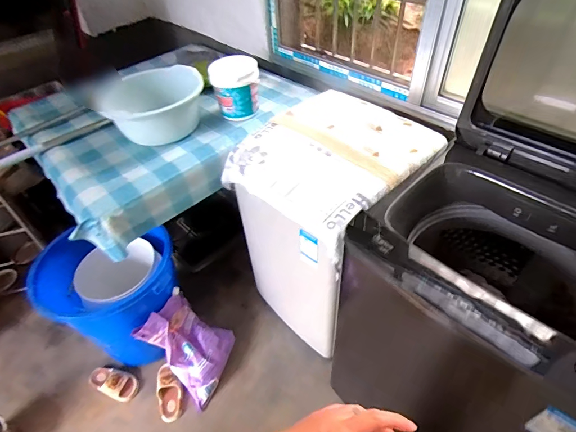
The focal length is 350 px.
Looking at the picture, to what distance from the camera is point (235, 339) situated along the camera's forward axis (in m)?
1.52

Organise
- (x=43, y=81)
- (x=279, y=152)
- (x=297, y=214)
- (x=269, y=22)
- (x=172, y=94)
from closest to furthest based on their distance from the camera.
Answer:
(x=297, y=214), (x=279, y=152), (x=172, y=94), (x=269, y=22), (x=43, y=81)

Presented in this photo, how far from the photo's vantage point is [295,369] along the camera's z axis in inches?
57.09

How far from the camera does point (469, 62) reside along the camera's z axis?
1.06m

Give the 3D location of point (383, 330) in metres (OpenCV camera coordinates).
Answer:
(0.327, 0.390, 1.199)

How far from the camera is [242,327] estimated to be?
1.61 metres

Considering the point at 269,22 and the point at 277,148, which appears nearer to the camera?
the point at 277,148

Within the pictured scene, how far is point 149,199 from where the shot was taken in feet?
3.50

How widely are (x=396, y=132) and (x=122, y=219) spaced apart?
33.51 inches

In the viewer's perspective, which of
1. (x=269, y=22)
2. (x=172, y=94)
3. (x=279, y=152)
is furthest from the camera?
(x=269, y=22)

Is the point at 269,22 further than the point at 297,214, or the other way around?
the point at 269,22

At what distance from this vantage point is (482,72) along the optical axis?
84.6 cm

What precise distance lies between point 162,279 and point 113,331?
0.26m

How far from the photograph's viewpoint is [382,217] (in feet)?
2.64

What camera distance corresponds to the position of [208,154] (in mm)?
1172

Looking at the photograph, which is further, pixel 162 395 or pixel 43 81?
pixel 43 81

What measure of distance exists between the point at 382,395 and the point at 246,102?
112.3 cm

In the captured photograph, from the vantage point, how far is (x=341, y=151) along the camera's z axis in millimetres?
1037

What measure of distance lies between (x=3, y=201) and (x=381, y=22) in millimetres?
1719

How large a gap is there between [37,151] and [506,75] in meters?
1.56

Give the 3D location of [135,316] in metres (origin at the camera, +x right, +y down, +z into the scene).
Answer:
(-0.537, 0.354, 1.227)

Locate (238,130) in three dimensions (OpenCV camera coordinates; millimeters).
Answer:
(-175, -300, 1234)

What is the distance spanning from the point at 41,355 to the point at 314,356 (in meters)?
1.18
